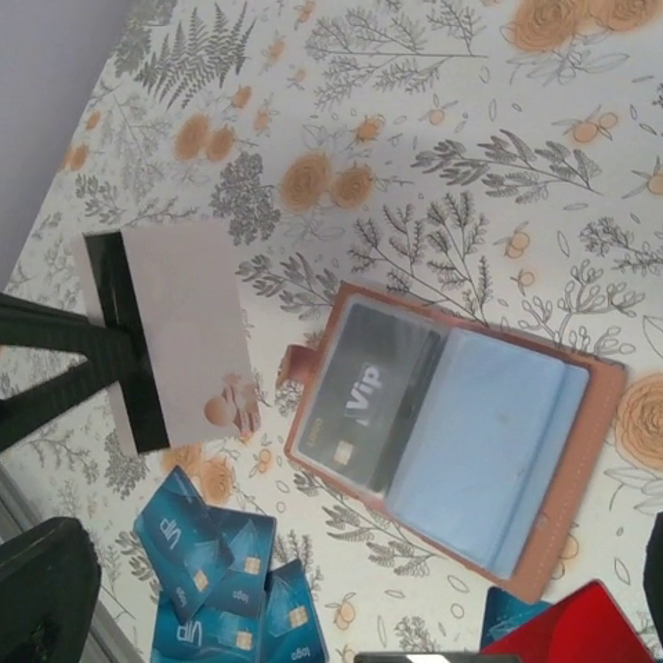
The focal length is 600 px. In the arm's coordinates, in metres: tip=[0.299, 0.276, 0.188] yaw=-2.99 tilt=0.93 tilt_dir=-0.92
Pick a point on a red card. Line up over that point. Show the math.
Red card: pixel (571, 629)
Where the gripper would land: (623, 545)
Gap right in the image ~ -0.023 m
Gap up in the image ~ -0.031 m
Image right, in the arm's axes = (cos(yaw), sin(yaw)) = (cos(-2.99), sin(-2.99)) = (-0.989, -0.151)
Image up, in the arm's axes = (-sin(yaw), cos(yaw)) = (0.151, -0.989)
Move = gap right * image right + gap up * image up = -0.023 * (-0.989, -0.151) + (-0.031) * (0.151, -0.989) = (0.018, 0.034) m
Target = tip + move = (0.299, 0.276) + (0.018, 0.034) = (0.317, 0.310) m
Distance to move = sqrt(0.018**2 + 0.034**2) = 0.038 m
Lined up to begin with (within 0.02 m)? 0.038 >= 0.02, so no
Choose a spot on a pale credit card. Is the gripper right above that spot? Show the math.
Pale credit card: pixel (177, 332)
Where the gripper would land: (623, 545)
Gap right in the image ~ -0.114 m
Gap up in the image ~ 0.073 m
Image right, in the arm's axes = (cos(yaw), sin(yaw)) = (cos(-2.99), sin(-2.99)) = (-0.989, -0.151)
Image up, in the arm's axes = (-sin(yaw), cos(yaw)) = (0.151, -0.989)
Move = gap right * image right + gap up * image up = -0.114 * (-0.989, -0.151) + 0.073 * (0.151, -0.989) = (0.124, -0.055) m
Target = tip + move = (0.299, 0.276) + (0.124, -0.055) = (0.423, 0.221) m
Distance to move = sqrt(0.124**2 + (-0.055)**2) = 0.136 m
Lined up (within 0.02 m)? 0.136 >= 0.02, so no
